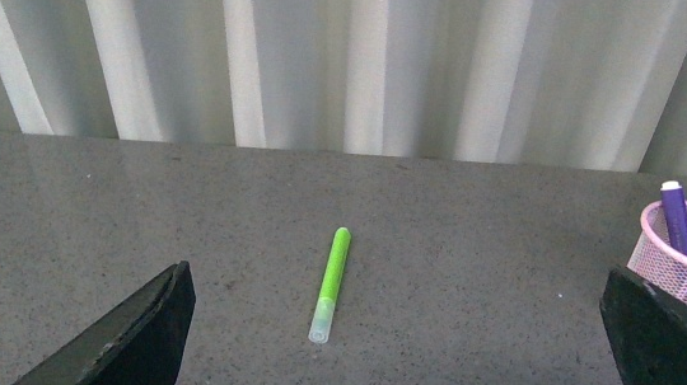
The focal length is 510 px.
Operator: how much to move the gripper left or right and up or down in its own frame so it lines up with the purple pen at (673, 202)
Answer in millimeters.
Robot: 253 millimeters to the right and 148 millimeters down
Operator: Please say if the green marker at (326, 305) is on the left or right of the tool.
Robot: left
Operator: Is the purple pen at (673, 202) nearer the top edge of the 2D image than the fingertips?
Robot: yes
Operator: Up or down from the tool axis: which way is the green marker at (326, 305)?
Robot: down
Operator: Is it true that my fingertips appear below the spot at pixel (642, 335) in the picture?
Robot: no
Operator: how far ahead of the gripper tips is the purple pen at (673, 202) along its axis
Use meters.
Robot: 0.261 meters
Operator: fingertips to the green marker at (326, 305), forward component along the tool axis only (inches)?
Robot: 9.2 inches
